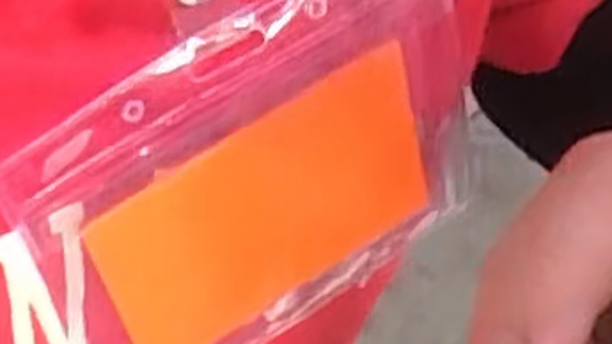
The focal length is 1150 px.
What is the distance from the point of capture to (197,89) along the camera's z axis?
0.218 m

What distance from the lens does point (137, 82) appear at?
0.692 ft

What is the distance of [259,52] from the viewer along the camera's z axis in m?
0.222

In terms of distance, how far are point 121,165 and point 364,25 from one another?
0.186ft

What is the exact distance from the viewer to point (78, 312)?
0.233 metres

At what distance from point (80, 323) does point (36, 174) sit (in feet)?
0.136

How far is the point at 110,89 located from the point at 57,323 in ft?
0.174

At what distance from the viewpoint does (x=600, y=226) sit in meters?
0.208

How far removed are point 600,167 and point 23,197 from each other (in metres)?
0.106

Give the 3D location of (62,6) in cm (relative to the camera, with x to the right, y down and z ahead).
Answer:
(-4.4, -3.0, 20.5)

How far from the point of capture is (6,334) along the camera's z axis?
0.221 meters

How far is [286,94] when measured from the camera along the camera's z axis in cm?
23.0

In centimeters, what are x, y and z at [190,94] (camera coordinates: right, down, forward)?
(-2.2, -1.5, 21.7)

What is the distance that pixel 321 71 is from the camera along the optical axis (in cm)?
23.2

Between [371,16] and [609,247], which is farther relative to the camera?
[371,16]

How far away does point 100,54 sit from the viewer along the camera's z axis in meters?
0.207

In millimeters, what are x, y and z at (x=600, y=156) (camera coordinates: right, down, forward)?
(54, -3, 220)
